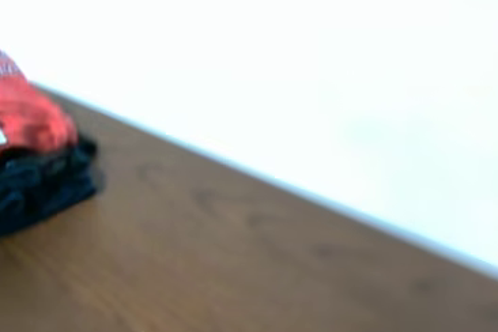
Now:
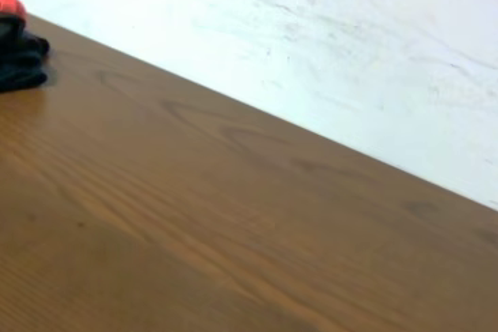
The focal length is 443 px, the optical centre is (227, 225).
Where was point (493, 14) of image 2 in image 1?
[483, 117]
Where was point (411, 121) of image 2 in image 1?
[417, 201]
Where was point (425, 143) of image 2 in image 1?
[432, 219]
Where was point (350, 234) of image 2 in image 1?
[354, 328]
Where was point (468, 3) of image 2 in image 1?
[460, 107]
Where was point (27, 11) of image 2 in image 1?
[76, 99]
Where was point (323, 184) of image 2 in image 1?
[334, 272]
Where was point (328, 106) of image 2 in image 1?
[342, 186]
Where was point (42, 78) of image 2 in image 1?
[94, 190]
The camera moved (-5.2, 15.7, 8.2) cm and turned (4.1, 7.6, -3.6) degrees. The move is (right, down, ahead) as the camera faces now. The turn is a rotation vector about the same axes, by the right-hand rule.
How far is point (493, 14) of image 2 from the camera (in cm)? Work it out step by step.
Match in image 1: (483, 117)
Lens distortion: small
With the camera's turn undone = (483, 117) rotated by (-4.1, -7.6, 3.6) degrees = (412, 169)
Shift in y = 169 - 14 = 155 px
Pixels from centre = 169 - 225 = -56 px
Depth = (focal length × move down - pixels from centre × move ahead) / shift = (443 × 15.7 - (-56) × 8.2) / 155 = (6955.1 - (-459.2)) / 155 = 7414.3 / 155 = 47.8 cm
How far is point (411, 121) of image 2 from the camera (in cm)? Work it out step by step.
Match in image 1: (417, 201)
Lens distortion: small
With the camera's turn undone = (417, 201) rotated by (-4.1, -7.6, 3.6) degrees = (351, 243)
Shift in y = 243 - 121 = 122 px
Pixels from centre = 243 - 225 = 18 px
Depth = (focal length × move down - pixels from centre × move ahead) / shift = (443 × 15.7 - 18 × 8.2) / 122 = (6955.1 - 147.6) / 122 = 6807.5 / 122 = 55.8 cm
